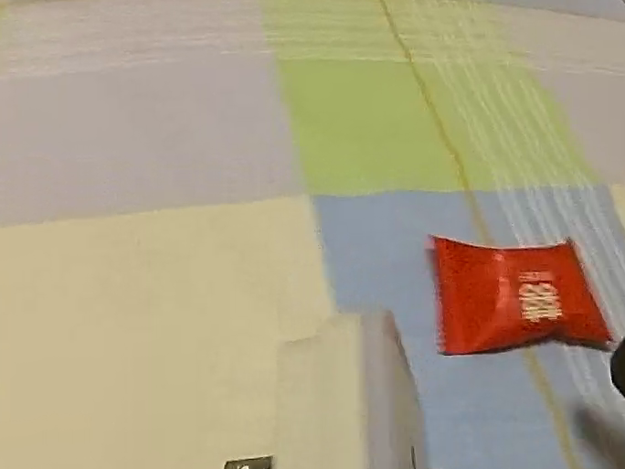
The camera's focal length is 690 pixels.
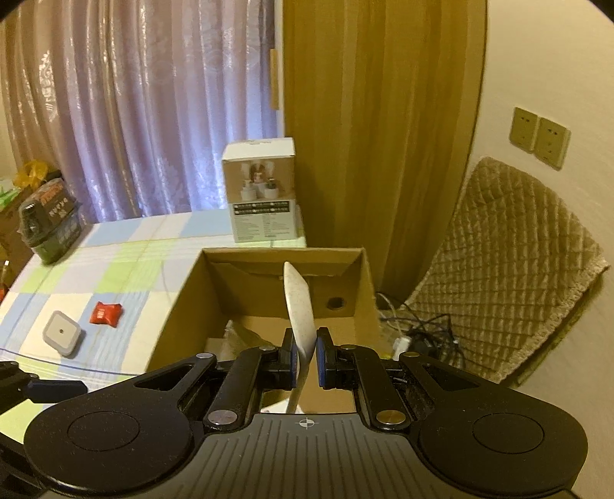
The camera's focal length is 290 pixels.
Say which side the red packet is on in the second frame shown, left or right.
left
